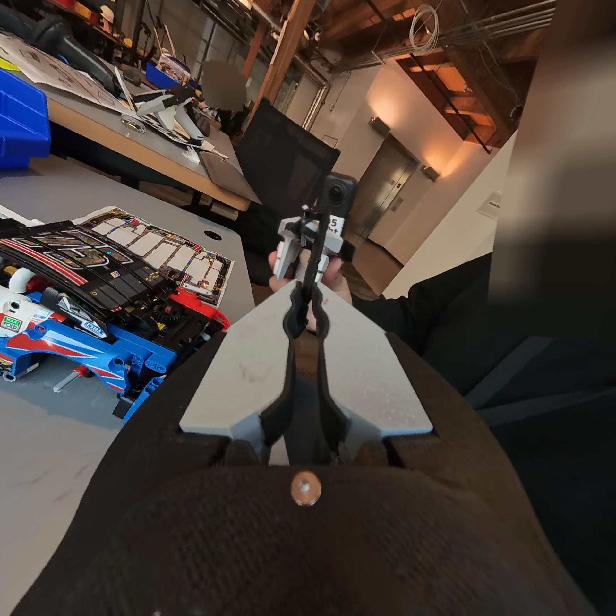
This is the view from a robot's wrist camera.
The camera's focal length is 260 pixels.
### What's the camera's distance to the blue bin at 20,126? Round it.
35 centimeters

### What's the range from the camera to the sticker sheet at 173,253? Round it.
39 centimeters

### Give the depth of the grey table at 50,466 relative to the camera. Round it.
15 centimeters

### how far away is the long thin black lego rod at 315,253 from the camera in this shot
Round it.
15 centimeters

### Judging from the image, how far is the point at 483,4 from the grey table at 50,466? Round it.
522 centimeters

### Figure out the depth difference between the point at 418,337 and the closer point at 607,487
Round it.
24 centimeters

